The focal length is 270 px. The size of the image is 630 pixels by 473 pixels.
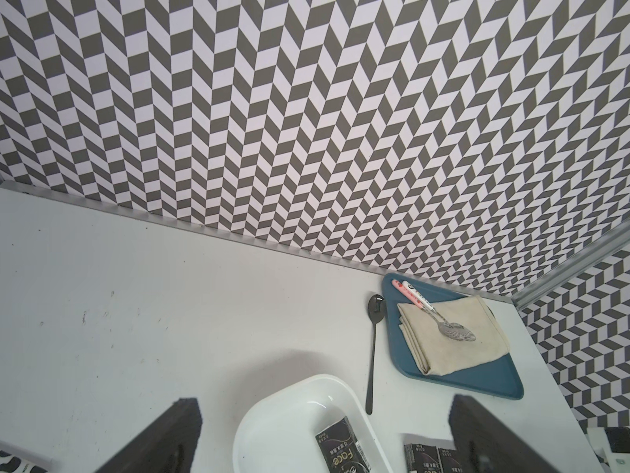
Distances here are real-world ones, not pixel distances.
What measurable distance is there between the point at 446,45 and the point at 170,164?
1.407 feet

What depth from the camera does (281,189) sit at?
479 millimetres

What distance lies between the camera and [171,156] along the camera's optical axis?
42.1 centimetres

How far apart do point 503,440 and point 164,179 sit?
19.94 inches

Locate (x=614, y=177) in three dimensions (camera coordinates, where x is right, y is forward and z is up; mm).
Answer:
(552, 507, 103)

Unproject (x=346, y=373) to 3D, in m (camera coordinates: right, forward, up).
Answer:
(0.053, 0.436, -0.216)

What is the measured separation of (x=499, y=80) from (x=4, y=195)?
777mm

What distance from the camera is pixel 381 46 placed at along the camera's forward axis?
348mm

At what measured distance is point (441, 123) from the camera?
0.42 meters

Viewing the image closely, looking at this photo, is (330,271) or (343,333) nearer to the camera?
(343,333)

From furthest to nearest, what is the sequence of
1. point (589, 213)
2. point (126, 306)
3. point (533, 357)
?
point (533, 357) > point (589, 213) > point (126, 306)

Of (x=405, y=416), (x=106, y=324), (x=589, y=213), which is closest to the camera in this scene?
(x=106, y=324)

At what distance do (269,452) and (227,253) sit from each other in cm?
30.6

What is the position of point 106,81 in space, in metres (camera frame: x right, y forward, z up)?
(-0.275, 0.347, 0.191)

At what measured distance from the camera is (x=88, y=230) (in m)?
0.43

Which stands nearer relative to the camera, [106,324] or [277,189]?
[106,324]

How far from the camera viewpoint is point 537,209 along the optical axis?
552 millimetres

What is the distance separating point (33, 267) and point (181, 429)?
18.01 inches

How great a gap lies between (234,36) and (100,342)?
1.323 ft

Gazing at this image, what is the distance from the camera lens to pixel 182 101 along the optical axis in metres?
0.37

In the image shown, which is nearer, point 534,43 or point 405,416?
point 534,43

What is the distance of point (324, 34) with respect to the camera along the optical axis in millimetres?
335

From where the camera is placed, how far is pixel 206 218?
511 millimetres
